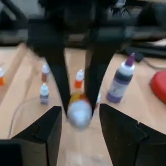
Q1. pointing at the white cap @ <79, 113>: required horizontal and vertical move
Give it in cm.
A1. left by 0.1 / down by 0.6

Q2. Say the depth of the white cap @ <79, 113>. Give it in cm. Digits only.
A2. 11.3

